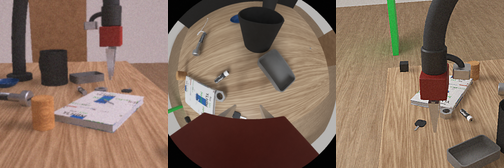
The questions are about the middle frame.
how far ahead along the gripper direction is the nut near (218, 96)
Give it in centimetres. 2.2cm.
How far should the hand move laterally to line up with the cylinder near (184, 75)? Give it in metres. 0.298m left.
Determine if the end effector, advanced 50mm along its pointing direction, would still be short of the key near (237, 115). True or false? False.
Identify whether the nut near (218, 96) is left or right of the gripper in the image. Left.
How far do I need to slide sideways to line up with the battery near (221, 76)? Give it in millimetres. 73mm left.
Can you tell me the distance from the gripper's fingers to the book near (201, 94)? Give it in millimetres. 167mm.
